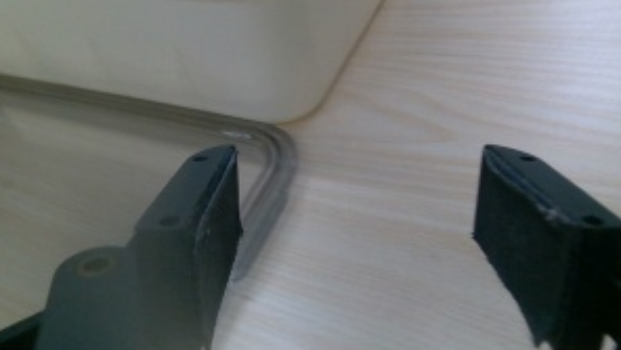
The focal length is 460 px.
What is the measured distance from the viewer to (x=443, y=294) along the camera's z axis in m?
0.16

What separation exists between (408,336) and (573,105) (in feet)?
0.44

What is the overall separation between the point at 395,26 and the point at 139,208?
17.9cm

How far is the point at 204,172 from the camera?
0.09 m

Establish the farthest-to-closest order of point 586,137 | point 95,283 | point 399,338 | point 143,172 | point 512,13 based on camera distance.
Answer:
point 512,13, point 143,172, point 586,137, point 399,338, point 95,283

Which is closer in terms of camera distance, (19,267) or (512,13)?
(19,267)

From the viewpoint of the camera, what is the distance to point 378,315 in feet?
0.52

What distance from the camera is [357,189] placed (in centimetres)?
19.6

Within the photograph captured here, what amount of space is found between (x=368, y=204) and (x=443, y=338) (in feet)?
0.20

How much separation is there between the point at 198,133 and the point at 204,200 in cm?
16.2

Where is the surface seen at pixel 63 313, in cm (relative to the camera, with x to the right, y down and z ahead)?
(-3.1, 1.7, 5.8)

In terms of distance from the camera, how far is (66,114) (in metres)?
0.26

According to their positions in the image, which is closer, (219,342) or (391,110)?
(219,342)

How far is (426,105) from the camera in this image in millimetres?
223

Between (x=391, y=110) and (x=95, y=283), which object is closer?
(x=95, y=283)

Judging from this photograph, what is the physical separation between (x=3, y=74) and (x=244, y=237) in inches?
9.17

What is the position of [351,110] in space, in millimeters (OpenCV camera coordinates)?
(21, -33, 229)

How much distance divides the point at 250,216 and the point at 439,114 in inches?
4.02

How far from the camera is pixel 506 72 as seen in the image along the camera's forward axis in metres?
0.23

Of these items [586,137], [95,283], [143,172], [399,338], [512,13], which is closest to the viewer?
[95,283]

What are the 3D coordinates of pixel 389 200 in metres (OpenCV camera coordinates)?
(0.033, 0.010, 0.190)

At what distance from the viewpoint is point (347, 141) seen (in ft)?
0.71

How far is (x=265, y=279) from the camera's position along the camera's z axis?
0.574 feet
